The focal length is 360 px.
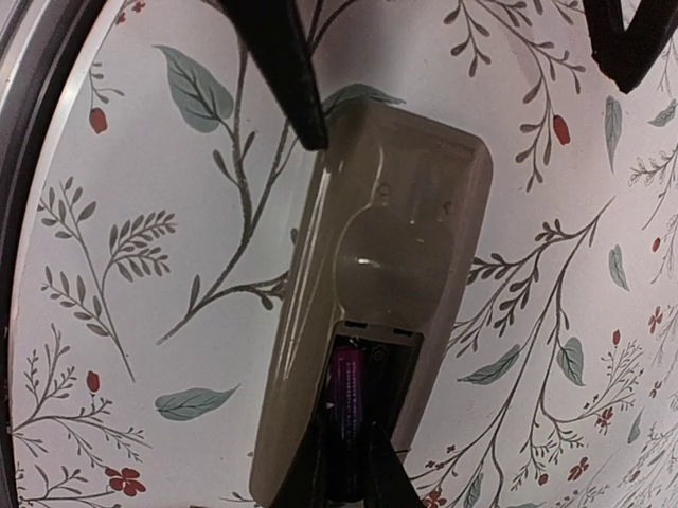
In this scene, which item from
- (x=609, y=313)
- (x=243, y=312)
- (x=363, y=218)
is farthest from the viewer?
(x=609, y=313)

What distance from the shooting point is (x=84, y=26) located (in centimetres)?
8.1

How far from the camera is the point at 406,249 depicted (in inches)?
3.39

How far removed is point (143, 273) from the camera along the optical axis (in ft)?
0.322

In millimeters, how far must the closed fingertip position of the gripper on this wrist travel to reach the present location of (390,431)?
13

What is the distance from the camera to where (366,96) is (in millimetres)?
99

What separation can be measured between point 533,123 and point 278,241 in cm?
9.5

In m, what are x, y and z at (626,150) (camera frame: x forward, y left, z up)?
(0.117, -0.122, 0.043)

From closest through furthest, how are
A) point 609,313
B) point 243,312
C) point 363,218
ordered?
point 363,218, point 243,312, point 609,313

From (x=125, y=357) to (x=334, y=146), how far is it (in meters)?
0.093

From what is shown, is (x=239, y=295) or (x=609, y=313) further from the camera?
(x=609, y=313)

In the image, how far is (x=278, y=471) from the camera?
9.3 centimetres

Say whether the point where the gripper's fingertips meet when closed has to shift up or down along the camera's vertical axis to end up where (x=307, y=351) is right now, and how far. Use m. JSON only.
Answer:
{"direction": "up", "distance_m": 0.027}

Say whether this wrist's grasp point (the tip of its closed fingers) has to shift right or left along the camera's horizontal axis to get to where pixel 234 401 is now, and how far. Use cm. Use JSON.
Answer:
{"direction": "left", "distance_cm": 3.6}

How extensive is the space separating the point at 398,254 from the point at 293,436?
57 mm

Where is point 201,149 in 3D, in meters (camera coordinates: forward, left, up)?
(0.095, 0.039, 0.029)

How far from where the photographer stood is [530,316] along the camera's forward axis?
0.121 m

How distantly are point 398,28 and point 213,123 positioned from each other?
6.3cm

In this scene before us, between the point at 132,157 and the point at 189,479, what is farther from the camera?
the point at 189,479

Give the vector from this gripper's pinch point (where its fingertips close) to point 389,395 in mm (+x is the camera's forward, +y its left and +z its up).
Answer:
(0, -12, 13)

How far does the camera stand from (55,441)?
102 mm

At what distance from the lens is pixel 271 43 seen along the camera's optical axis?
0.045m

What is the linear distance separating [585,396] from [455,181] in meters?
0.133

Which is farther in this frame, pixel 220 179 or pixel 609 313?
pixel 609 313

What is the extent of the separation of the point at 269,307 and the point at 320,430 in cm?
3.9

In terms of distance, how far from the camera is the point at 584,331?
12.8cm

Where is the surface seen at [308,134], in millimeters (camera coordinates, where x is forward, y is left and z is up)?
(64, 6, 21)
